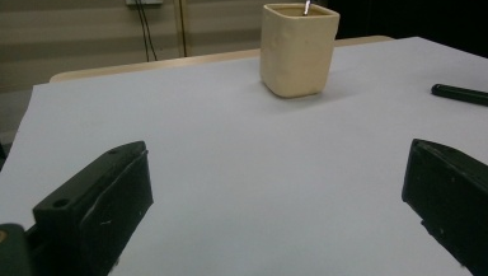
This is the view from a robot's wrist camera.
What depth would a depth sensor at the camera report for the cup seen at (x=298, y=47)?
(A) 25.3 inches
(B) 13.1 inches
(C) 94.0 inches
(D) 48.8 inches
(B)
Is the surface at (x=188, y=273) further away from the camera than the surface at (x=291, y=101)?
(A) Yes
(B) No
(B)
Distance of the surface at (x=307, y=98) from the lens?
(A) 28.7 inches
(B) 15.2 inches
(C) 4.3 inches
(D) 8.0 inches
(B)
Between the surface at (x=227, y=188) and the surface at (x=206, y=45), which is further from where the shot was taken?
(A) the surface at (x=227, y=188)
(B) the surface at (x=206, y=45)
(B)
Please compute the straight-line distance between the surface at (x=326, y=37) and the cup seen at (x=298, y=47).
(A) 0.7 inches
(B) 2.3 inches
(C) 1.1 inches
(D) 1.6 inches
(D)
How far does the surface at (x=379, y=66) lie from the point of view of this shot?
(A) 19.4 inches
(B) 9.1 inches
(A)
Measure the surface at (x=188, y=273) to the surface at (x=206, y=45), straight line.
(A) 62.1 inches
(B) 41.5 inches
(A)
